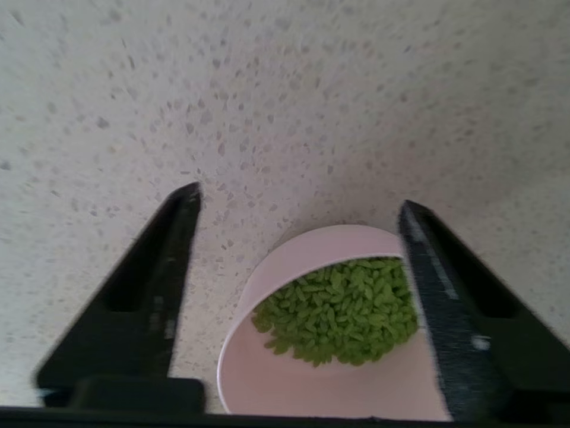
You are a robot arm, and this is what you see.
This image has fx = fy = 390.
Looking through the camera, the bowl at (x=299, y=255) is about 16 centimeters away.
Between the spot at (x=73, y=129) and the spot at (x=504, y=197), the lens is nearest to the spot at (x=73, y=129).
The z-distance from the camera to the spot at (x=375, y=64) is 16 centimeters.
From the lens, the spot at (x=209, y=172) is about 17 centimeters away.
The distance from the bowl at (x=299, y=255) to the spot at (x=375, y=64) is 8 centimeters.
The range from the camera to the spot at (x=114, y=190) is 16 centimeters.
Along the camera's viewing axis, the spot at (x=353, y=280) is 18 centimeters out.
